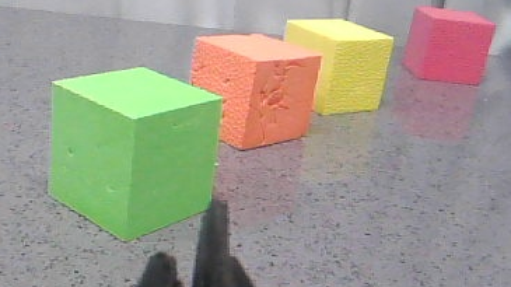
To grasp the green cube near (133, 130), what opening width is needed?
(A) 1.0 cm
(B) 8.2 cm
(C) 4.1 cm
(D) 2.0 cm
B
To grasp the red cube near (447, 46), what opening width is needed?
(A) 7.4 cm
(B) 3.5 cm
A
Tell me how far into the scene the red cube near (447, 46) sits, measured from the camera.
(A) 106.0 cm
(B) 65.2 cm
B
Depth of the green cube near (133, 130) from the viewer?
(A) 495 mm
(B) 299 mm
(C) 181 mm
B
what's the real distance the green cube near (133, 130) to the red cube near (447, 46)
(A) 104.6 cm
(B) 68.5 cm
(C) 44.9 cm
C
